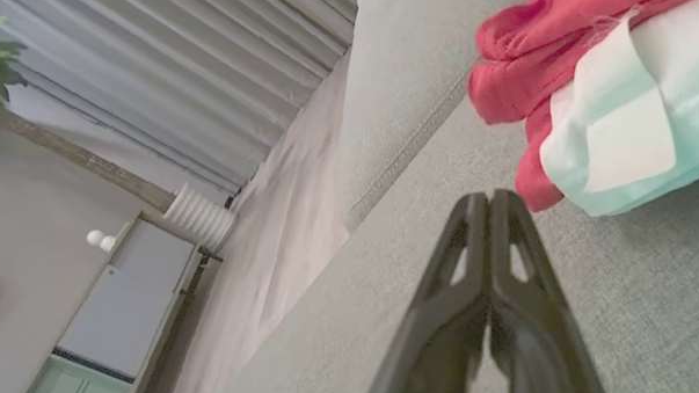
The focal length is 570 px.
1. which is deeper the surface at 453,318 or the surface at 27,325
The surface at 27,325 is deeper.
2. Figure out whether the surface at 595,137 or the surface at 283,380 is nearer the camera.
The nearer one is the surface at 595,137.
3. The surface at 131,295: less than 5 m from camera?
Yes
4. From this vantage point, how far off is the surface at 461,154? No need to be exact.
Roughly 0.34 m from the viewpoint.
